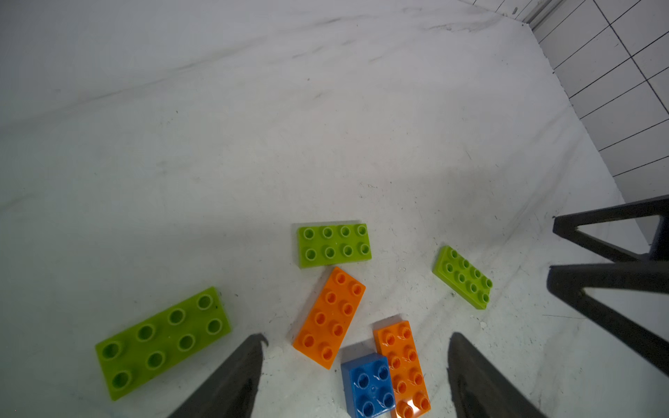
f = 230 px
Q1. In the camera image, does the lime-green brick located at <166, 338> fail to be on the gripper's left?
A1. No.

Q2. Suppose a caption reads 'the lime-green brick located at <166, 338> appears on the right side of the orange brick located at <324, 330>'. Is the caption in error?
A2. Yes.

